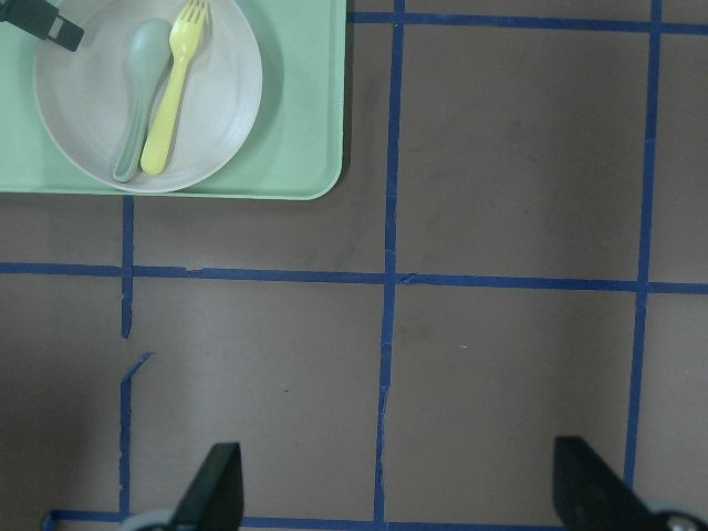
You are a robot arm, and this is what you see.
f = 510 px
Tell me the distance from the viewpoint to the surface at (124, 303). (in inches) 19.0 in from the camera.
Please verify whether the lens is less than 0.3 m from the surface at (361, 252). no
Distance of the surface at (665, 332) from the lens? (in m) Its depth is about 0.490 m.
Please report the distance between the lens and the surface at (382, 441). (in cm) 49.4 cm.
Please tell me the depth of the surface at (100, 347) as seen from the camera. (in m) I'd say 0.484 m.
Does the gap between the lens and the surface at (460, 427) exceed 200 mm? yes
